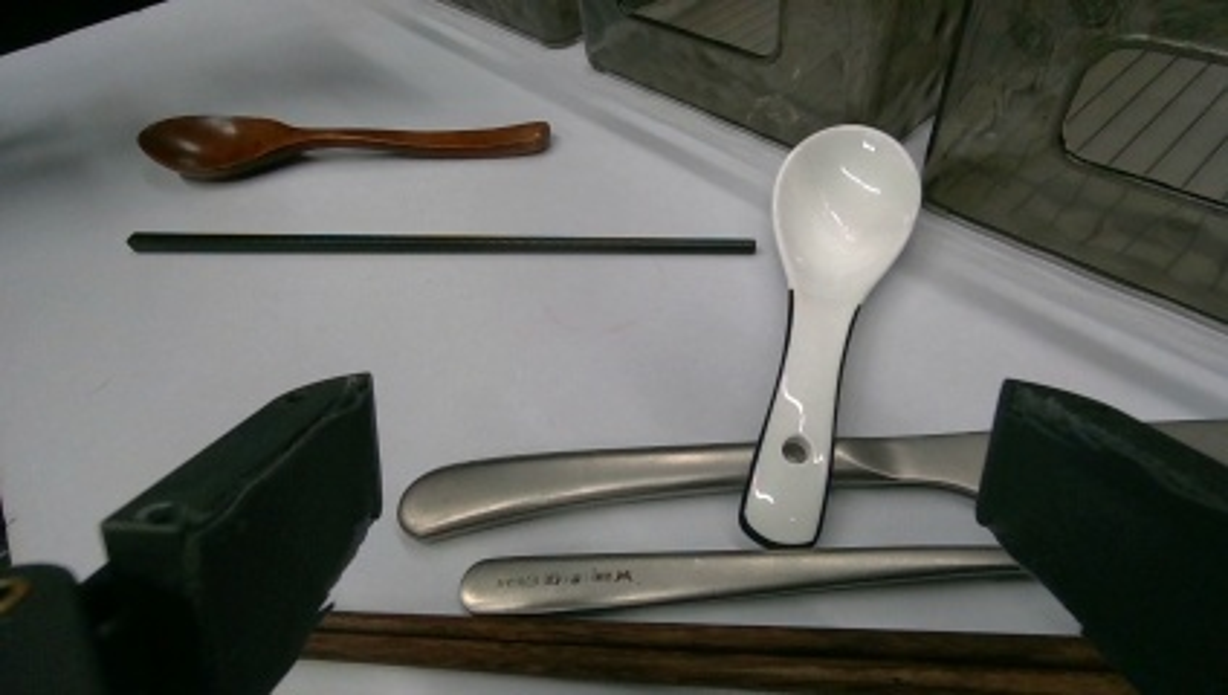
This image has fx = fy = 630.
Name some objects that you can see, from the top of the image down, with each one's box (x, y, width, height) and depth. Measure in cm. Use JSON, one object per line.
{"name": "transparent plastic bin", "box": [924, 0, 304, 327], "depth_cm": 20.5}
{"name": "transparent plastic bin", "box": [582, 0, 382, 145], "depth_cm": 20.9}
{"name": "brown wooden spoon", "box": [139, 116, 411, 64], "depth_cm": 26.6}
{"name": "white ceramic spoon", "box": [741, 125, 180, 422], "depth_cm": 18.8}
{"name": "black chopstick", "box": [127, 232, 629, 23], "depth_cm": 25.0}
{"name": "silver metal utensil", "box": [400, 420, 828, 119], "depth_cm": 14.8}
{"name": "silver metal utensil", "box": [460, 547, 565, 67], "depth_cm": 13.2}
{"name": "brown wooden chopstick", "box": [304, 611, 831, 84], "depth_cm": 12.4}

